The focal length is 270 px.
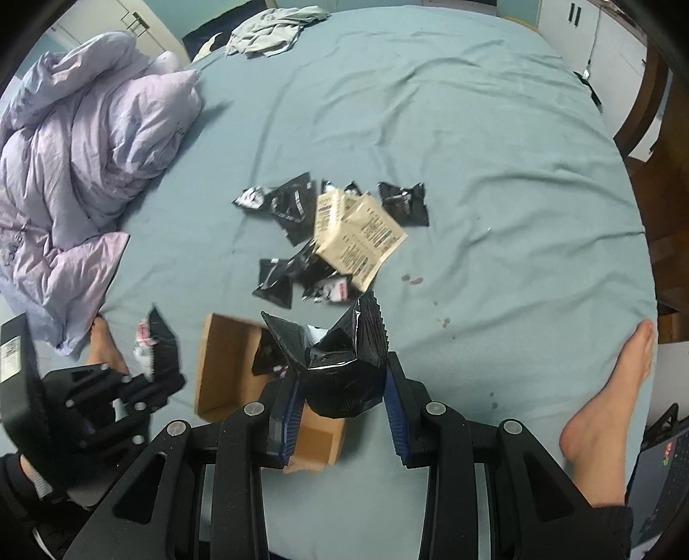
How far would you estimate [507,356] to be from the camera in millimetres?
260

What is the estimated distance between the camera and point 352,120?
0.338 meters

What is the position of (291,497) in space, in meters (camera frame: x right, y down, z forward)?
(-0.075, 0.291, 0.290)

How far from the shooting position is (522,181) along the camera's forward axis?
27.7 cm

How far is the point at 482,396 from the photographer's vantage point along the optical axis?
25.6 centimetres

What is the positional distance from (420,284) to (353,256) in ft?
0.271

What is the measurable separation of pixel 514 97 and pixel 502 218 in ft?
0.759

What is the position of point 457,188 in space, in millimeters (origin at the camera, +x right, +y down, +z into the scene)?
(142, -128, 301)

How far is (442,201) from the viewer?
30.6 centimetres

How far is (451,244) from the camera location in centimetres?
29.7

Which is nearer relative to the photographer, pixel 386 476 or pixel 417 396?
pixel 417 396

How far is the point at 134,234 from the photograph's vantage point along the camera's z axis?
1.431 feet

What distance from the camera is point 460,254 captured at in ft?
0.958

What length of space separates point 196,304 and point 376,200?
28.1cm

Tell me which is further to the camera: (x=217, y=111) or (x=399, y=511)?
(x=217, y=111)

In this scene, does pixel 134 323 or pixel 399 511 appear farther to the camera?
pixel 134 323

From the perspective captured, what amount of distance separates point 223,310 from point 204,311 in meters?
0.037
